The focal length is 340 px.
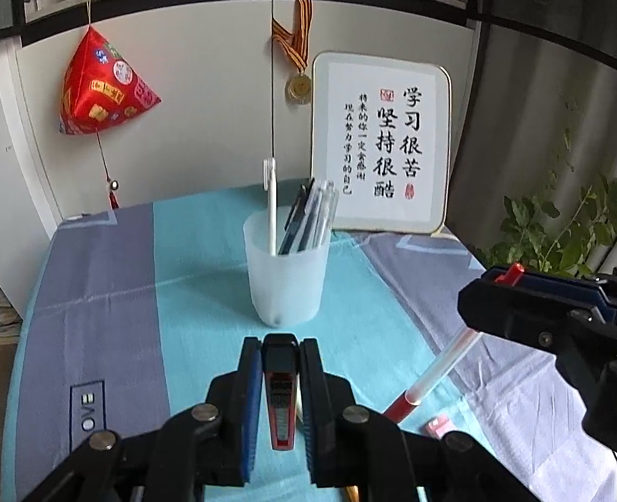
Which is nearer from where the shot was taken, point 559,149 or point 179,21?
point 179,21

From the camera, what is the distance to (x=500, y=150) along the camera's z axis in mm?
769

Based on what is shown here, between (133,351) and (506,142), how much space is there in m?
0.916

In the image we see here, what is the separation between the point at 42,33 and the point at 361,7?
0.640 m

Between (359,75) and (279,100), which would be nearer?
(359,75)

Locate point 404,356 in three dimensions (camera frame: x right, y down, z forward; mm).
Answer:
(93, 100, 301)

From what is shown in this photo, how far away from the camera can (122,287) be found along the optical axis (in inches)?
13.36

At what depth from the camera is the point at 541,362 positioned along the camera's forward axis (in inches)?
11.43

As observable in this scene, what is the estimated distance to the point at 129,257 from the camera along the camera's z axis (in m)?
0.381

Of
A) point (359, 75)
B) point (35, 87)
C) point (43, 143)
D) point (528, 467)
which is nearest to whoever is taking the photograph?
point (528, 467)

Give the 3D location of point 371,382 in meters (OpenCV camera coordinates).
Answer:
(0.057, 0.116, 0.278)

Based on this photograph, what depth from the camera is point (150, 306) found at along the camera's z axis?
32.4 cm

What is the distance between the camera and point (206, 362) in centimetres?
28.2

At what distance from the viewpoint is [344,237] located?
0.431 metres

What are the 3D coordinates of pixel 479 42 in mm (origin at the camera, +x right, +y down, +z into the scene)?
(457, -544, 670)

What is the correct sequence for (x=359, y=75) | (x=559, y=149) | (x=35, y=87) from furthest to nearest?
(x=559, y=149), (x=35, y=87), (x=359, y=75)

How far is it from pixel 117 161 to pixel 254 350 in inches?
25.75

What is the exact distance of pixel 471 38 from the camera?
0.654 metres

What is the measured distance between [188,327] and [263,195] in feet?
0.846

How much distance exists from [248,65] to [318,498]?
0.672 m

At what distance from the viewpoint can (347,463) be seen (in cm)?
6.5

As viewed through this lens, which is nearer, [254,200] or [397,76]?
[397,76]

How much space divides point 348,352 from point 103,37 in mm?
622
